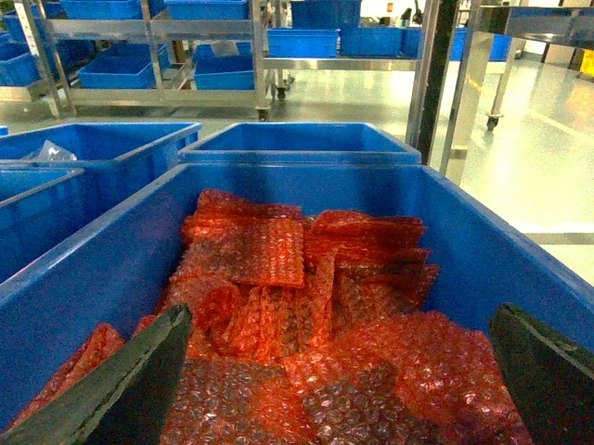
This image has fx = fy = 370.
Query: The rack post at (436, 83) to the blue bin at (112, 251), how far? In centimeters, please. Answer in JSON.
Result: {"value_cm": 66.5}
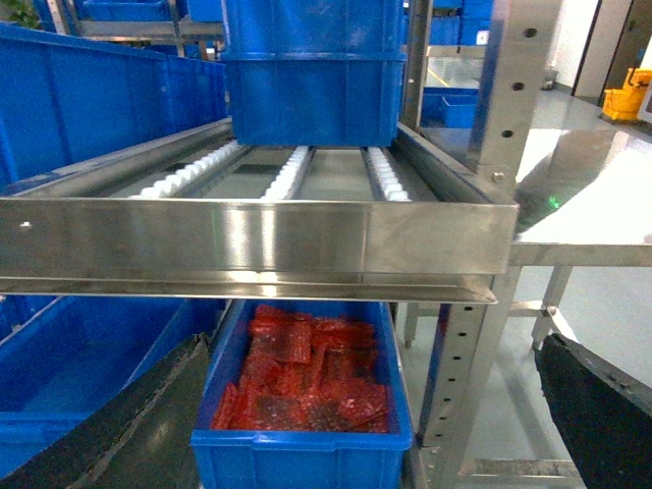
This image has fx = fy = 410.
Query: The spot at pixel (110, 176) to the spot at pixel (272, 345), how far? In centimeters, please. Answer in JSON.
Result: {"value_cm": 52.0}
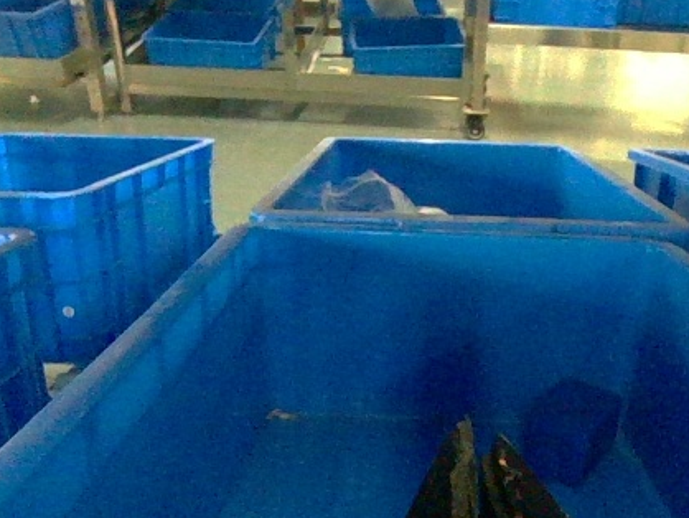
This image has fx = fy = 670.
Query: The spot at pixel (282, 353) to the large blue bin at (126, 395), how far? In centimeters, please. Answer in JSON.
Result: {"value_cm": 24.5}
